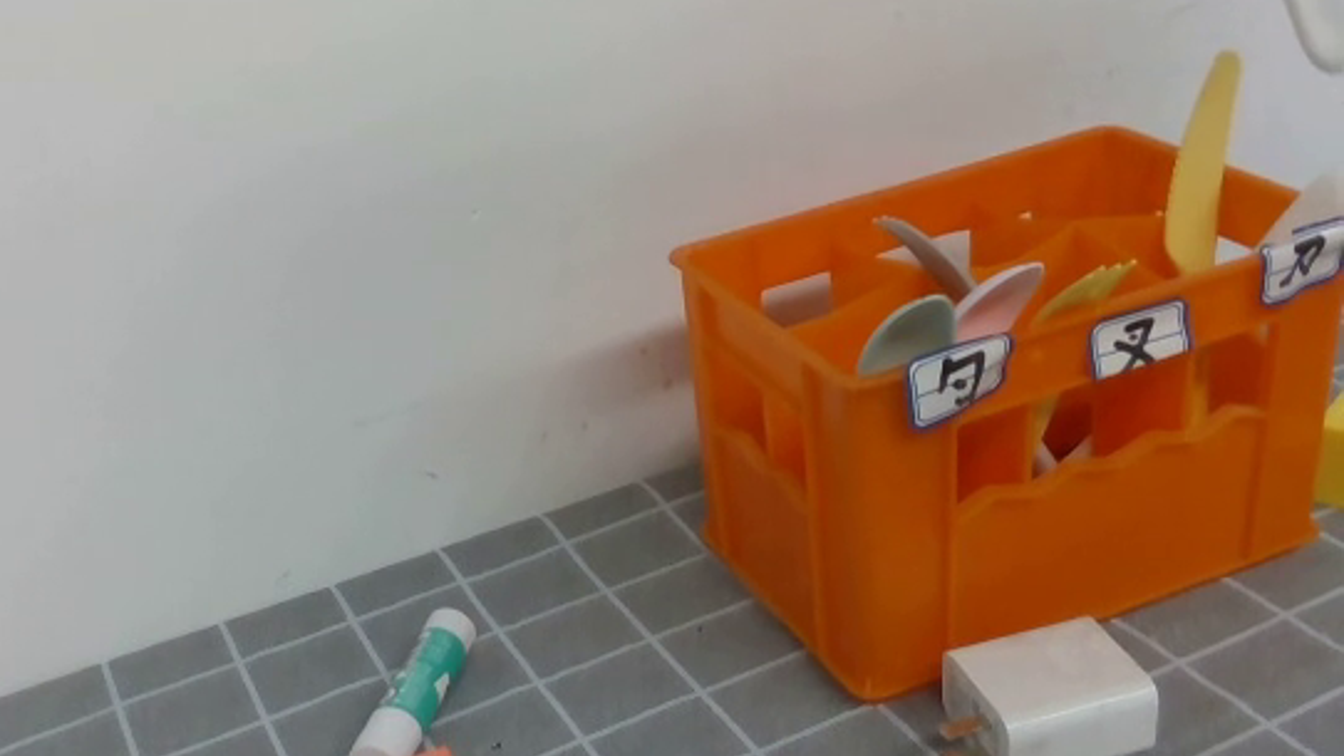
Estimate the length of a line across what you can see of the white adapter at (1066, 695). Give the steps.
Real size ≈ 6.5 cm
Endpoints: (946, 726), (1146, 676)
Size in pixels = √((1146 - 946)² + (726 - 676)²) = 206 px
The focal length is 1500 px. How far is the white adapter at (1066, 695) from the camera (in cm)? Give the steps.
Depth = focal length × real size / size in pixels = 1500 × 6.5 / 206 = 47.3 cm
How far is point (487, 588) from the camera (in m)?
0.631
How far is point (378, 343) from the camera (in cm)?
61.0
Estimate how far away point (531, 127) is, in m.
0.594
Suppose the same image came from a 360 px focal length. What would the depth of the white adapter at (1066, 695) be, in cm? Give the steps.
Depth = focal length × real size / size in pixels = 360 × 6.5 / 206 = 11.4 cm
